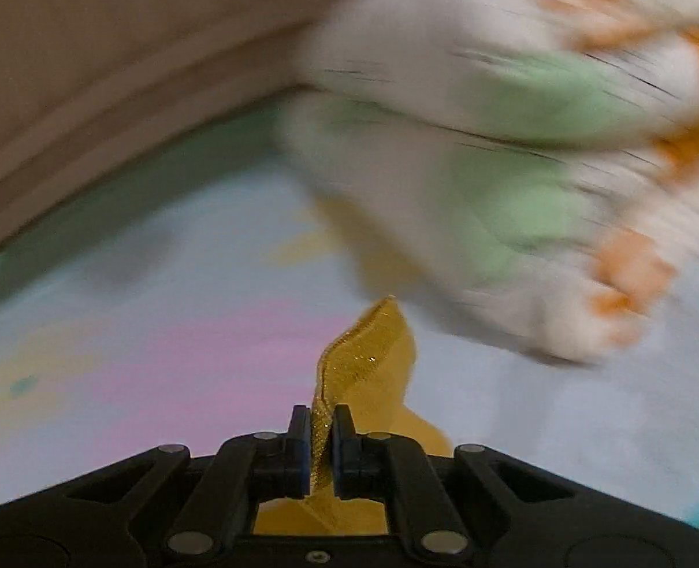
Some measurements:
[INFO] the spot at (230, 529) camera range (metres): 0.057
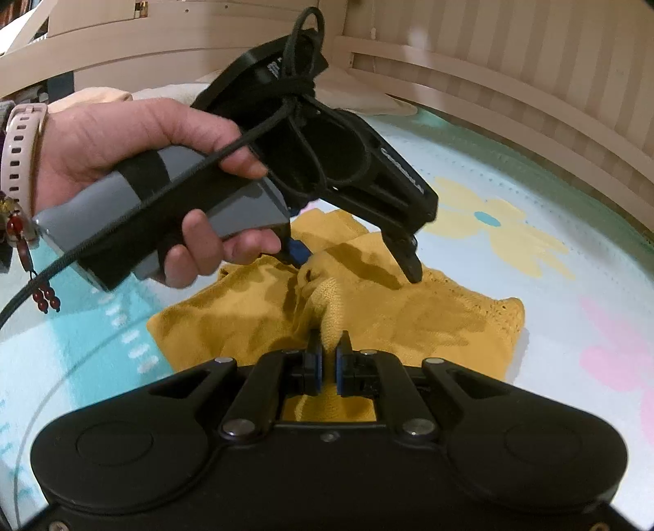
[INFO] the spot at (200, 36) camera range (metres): 0.624
